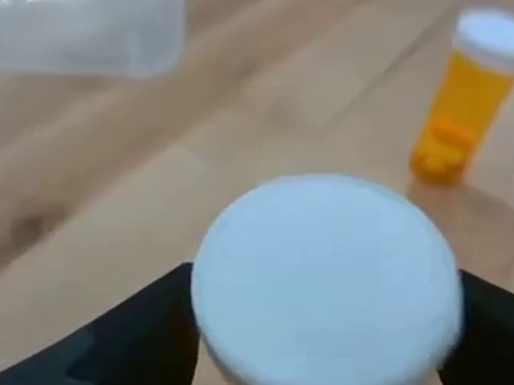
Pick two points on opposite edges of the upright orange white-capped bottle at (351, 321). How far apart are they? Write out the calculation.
Physical size ≈ 4.3 cm
Opposite edges: (196, 321), (462, 321)
Size in the image = 462 − 196 = 266 px
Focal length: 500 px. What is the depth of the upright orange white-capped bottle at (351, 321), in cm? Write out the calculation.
Distance = focal length × physical size ÷ size in the image = 500 × 4.3 ÷ 266 = 8.1 cm
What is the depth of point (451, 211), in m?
0.187
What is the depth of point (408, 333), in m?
0.077
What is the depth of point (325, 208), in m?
0.094
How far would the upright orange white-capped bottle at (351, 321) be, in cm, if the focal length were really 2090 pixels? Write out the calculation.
Distance = focal length × physical size ÷ size in the image = 2090 × 4.3 ÷ 266 = 33.8 cm
